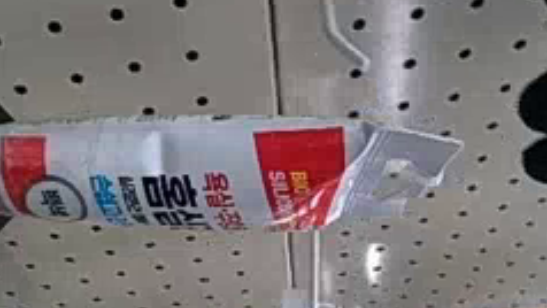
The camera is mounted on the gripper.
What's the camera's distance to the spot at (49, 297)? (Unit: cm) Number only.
36.5
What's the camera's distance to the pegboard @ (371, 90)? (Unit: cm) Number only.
28.1
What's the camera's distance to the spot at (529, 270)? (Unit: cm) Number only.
46.5
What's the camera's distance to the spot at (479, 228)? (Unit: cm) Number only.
40.1
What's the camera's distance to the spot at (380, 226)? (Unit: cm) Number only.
37.7
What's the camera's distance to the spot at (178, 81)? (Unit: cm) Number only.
25.1
